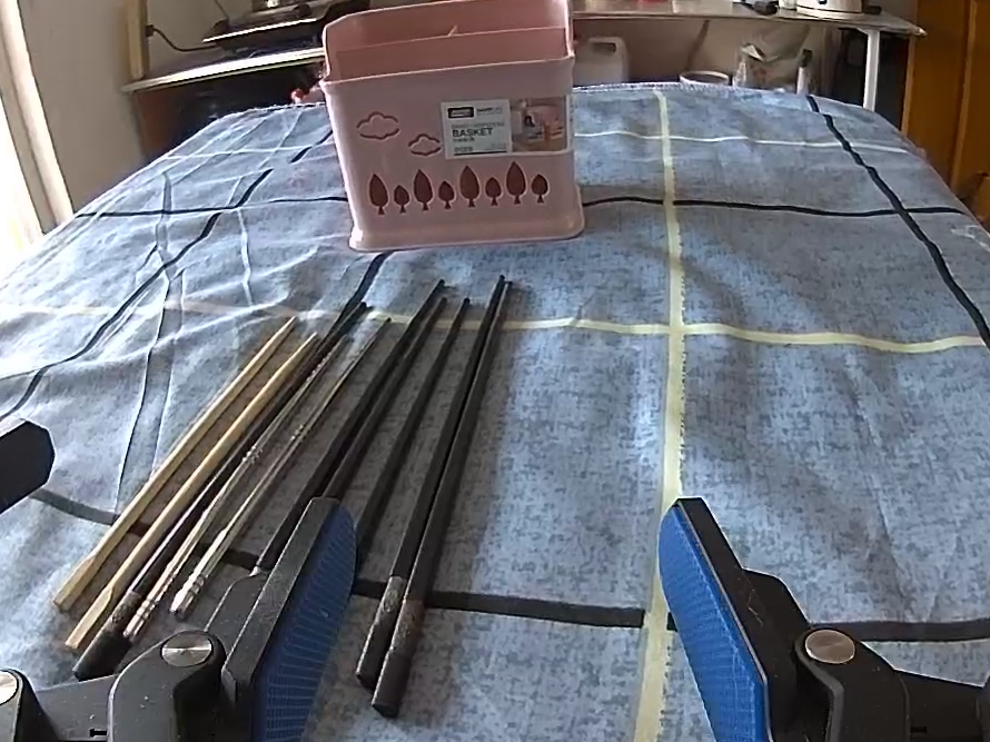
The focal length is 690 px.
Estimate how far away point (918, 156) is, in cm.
51.4
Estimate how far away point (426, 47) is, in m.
0.39
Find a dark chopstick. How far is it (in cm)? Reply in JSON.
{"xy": [409, 593], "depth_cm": 20.4}
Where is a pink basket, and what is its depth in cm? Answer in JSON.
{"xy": [447, 100], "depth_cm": 36.8}
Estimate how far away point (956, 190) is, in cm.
133.7
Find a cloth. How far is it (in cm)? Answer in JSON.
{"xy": [781, 346], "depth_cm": 29.4}
